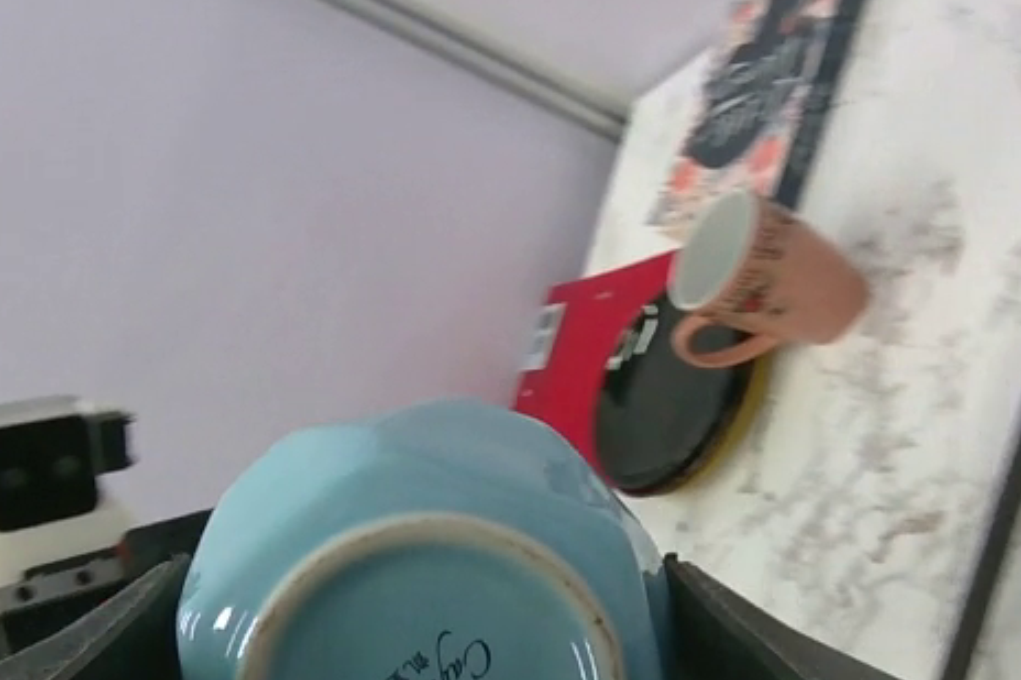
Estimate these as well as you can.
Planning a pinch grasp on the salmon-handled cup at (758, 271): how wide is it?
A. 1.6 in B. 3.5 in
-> B
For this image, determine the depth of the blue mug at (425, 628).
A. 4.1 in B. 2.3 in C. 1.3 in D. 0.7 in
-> A
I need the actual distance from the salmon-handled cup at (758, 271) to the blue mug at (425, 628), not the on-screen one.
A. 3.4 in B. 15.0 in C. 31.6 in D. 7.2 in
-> B
